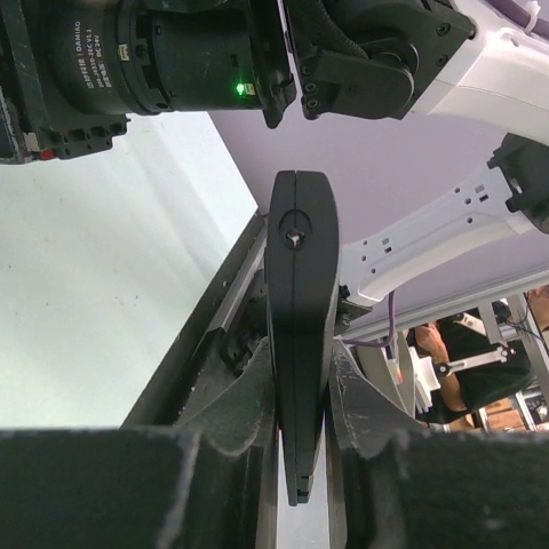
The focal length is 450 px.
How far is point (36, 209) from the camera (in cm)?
32.3
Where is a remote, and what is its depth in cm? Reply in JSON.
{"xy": [301, 257], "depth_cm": 8.7}
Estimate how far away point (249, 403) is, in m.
0.090
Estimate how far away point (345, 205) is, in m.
0.810
